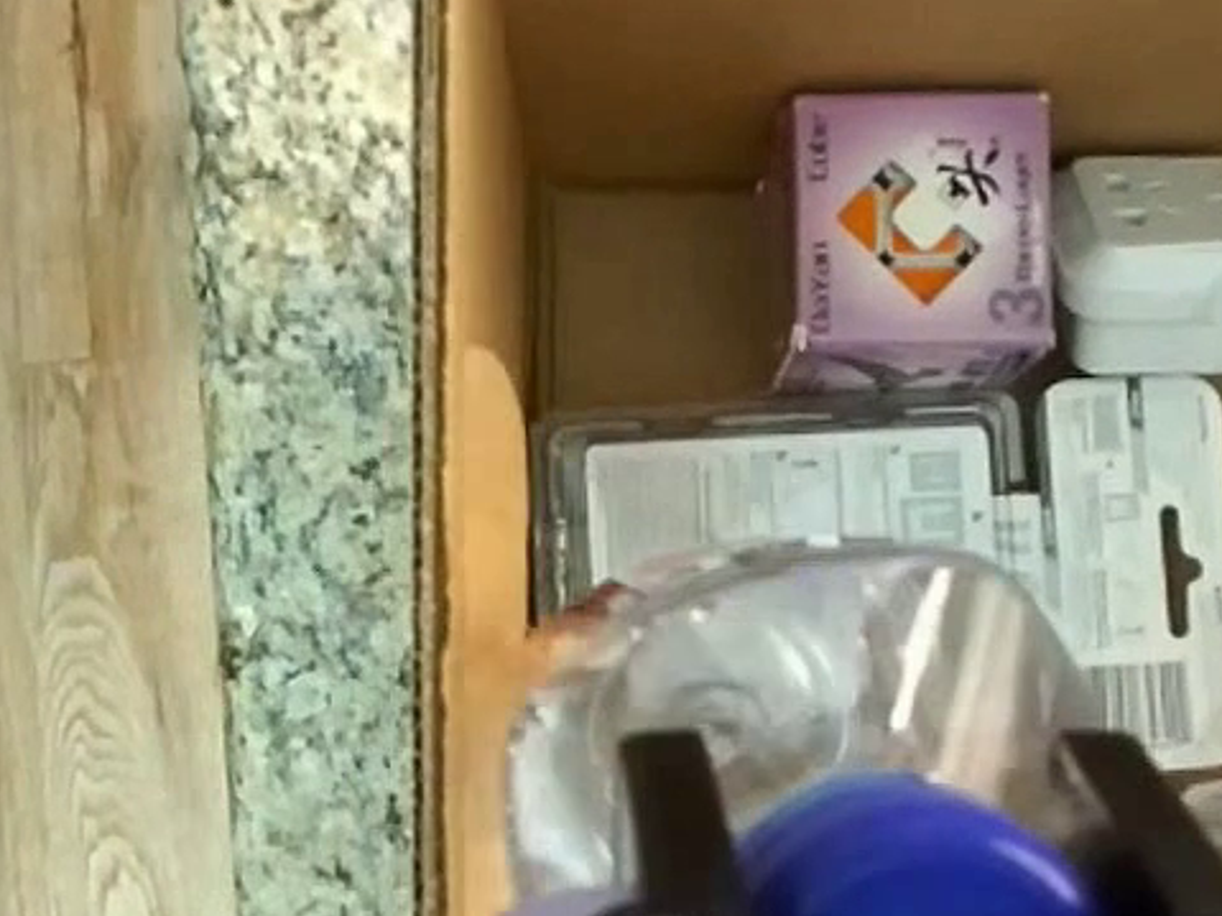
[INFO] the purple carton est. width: 6.1cm
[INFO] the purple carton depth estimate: 44.1cm
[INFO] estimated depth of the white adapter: 44.9cm
